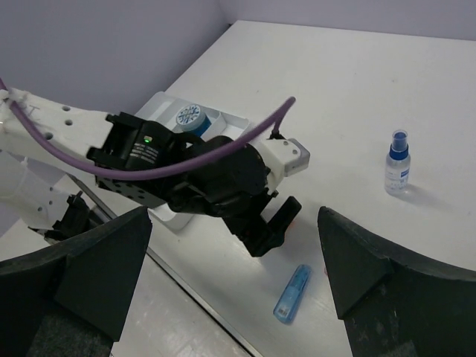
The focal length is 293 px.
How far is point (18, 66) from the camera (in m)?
0.634
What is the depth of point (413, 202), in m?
0.439
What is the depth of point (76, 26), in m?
0.685
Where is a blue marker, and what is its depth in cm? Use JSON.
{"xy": [293, 293], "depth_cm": 41.5}
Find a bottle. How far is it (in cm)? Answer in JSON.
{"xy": [400, 164], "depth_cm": 39.1}
